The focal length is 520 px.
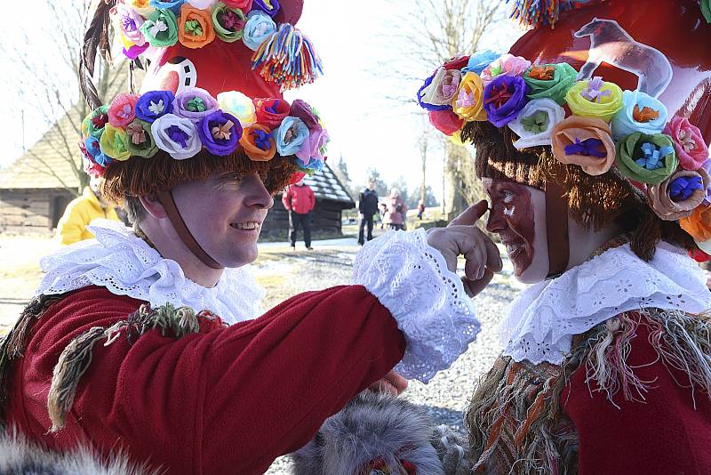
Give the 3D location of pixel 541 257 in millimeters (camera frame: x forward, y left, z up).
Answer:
(1499, -536, -58)

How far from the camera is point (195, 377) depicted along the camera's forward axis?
1034mm

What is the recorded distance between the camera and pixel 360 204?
13461 mm

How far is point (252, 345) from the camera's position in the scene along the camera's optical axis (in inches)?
41.4

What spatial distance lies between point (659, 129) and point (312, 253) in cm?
1038

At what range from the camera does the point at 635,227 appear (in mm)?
1448

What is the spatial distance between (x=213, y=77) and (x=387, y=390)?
1224 millimetres

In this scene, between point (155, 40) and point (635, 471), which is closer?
point (635, 471)

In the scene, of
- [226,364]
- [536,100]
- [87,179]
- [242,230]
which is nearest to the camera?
[226,364]

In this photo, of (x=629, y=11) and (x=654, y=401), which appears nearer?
(x=654, y=401)

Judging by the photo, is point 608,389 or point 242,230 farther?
point 242,230

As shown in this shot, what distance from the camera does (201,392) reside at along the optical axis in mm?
1022

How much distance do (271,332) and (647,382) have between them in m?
0.81

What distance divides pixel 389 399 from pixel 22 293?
7.49 metres

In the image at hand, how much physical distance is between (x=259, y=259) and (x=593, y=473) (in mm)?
9240

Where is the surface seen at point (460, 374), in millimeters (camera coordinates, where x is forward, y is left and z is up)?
(4301, -870, -1127)

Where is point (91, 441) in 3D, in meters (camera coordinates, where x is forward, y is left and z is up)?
(1.10, 0.56, -0.43)

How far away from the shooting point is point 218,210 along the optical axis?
5.73ft

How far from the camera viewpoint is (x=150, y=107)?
65.4 inches

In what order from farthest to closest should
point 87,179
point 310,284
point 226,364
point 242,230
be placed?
point 87,179 → point 310,284 → point 242,230 → point 226,364

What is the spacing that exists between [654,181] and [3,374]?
1.78 metres

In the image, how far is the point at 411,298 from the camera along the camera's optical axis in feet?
3.63

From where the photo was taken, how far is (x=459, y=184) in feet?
47.4
